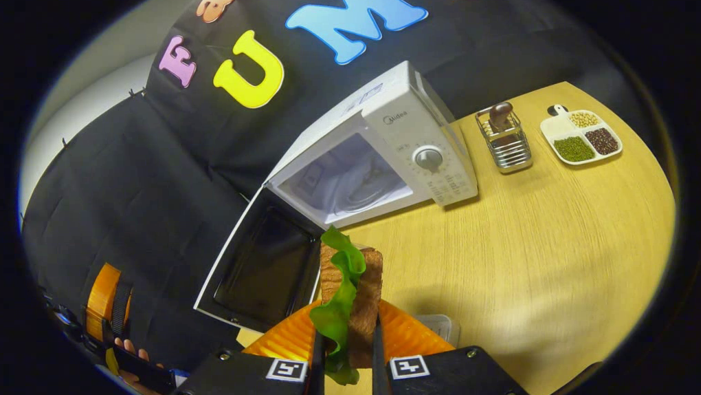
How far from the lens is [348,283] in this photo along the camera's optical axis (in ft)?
0.35

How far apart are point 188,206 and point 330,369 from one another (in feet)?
4.97

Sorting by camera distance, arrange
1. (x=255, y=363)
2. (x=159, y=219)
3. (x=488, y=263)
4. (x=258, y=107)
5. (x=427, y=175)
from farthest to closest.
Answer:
(x=159, y=219) → (x=258, y=107) → (x=427, y=175) → (x=488, y=263) → (x=255, y=363)

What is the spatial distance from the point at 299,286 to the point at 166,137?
129.0 centimetres

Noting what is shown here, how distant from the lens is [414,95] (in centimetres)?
24.0

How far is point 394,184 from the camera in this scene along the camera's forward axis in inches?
17.82

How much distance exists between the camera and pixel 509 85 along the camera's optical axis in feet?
1.38

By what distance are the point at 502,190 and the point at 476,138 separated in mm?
203

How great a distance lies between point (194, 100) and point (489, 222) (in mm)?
1218

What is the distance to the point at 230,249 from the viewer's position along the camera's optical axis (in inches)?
13.34

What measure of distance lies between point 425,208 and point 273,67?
68.1 cm

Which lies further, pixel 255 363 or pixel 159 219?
pixel 159 219

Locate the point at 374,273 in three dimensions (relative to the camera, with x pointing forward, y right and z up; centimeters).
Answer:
(12.1, 1.4, -5.0)

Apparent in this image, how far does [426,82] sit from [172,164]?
1.48 metres

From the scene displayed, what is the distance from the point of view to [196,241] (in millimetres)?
1090

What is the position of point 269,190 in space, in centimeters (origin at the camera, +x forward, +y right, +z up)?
(45.8, -17.6, 1.7)

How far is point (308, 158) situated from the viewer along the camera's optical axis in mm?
373

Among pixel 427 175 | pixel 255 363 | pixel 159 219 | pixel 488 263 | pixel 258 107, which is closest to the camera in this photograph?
pixel 255 363

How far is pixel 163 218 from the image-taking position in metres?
1.03

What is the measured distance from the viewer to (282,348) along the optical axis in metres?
0.07

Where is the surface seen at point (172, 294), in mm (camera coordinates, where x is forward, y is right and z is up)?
(824, -1008, -605)

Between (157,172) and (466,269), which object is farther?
(157,172)

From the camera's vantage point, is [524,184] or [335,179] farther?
[335,179]
